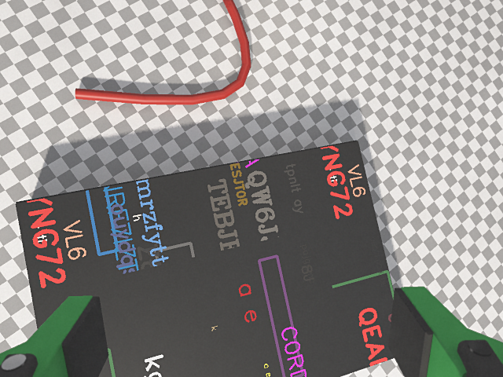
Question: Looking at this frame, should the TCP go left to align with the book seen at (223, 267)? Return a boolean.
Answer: true

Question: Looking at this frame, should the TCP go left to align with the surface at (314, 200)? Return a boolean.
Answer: false

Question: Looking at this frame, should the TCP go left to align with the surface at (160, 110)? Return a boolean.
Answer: true

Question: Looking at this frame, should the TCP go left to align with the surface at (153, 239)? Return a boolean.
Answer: true

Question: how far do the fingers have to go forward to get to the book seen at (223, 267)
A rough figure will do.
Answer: roughly 10 centimeters

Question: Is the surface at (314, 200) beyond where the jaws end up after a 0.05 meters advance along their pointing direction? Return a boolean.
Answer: true

